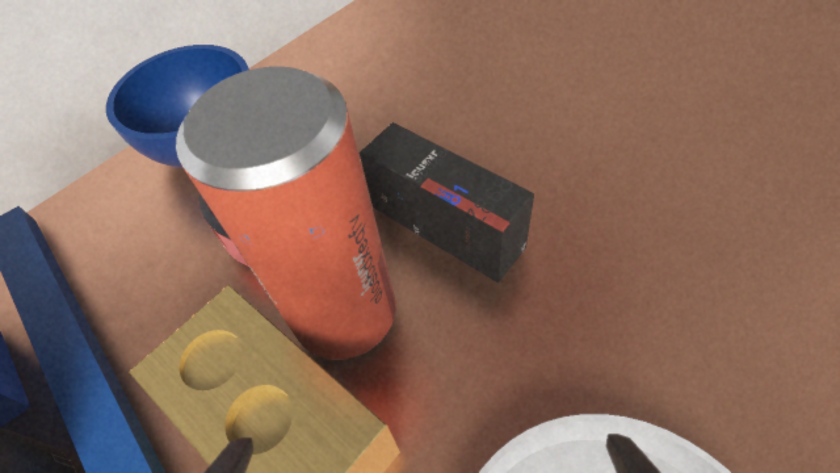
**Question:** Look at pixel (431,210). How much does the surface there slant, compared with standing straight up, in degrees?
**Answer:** About 0°

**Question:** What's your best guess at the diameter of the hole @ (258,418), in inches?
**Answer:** About 1 inch

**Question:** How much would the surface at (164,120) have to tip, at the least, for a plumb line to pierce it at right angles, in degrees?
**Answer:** About 54°

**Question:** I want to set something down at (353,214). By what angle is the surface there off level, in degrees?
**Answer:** About 90°

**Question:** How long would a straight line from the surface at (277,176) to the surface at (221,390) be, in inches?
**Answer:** About 4 inches

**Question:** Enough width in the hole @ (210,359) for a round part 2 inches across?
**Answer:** No

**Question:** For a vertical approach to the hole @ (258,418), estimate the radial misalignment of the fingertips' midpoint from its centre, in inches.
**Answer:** About 3 inches

